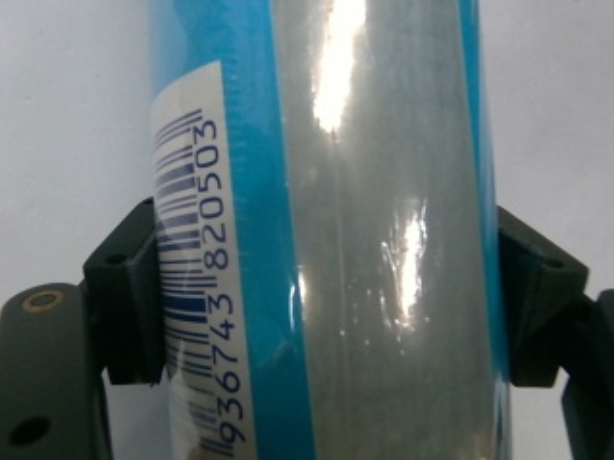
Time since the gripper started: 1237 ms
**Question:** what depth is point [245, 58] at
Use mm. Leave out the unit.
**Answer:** 66

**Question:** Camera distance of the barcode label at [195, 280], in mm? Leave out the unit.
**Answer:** 71

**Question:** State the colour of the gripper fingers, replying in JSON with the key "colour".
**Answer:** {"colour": "black"}

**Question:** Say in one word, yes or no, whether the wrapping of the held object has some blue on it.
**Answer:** Yes

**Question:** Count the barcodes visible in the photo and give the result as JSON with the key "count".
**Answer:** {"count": 1}

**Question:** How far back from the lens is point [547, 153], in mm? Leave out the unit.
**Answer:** 149

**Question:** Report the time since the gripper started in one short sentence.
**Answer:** The gripper started 1237 ms ago.

